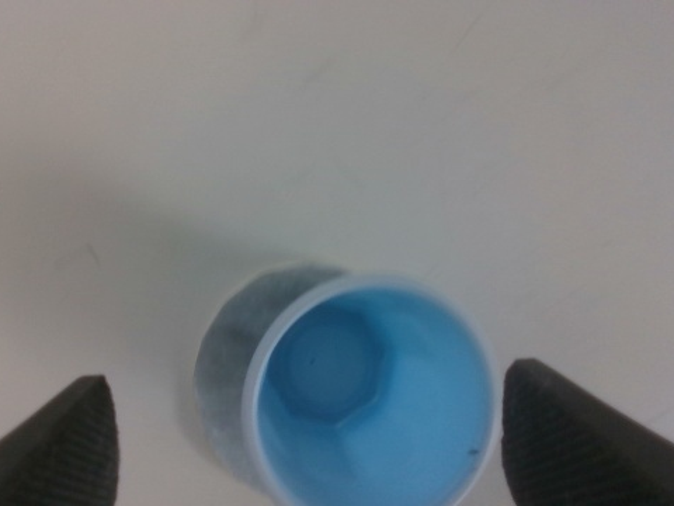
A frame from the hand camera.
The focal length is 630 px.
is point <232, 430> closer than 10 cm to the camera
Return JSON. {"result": false}
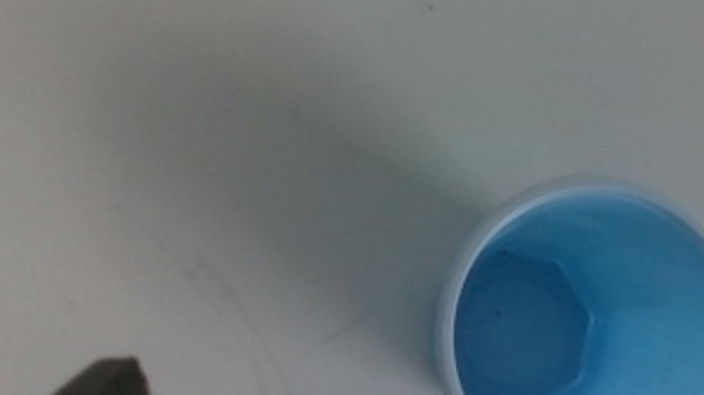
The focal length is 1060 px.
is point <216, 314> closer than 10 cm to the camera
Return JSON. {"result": false}
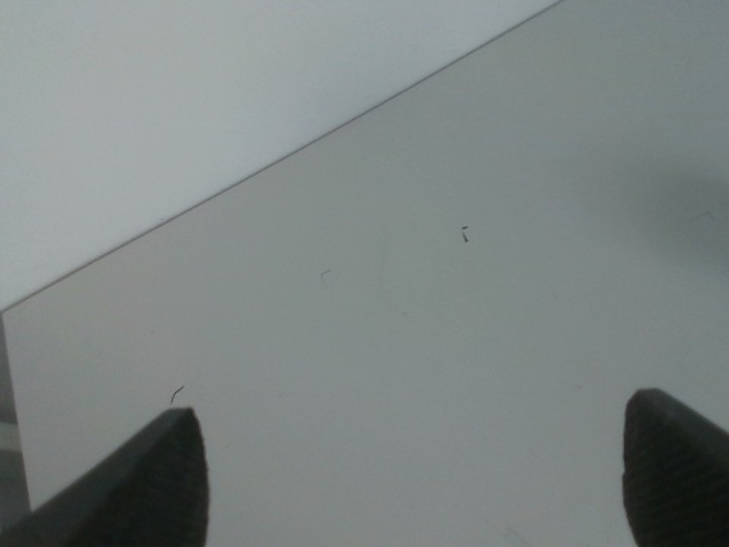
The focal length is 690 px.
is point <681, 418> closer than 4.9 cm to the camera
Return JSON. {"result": false}
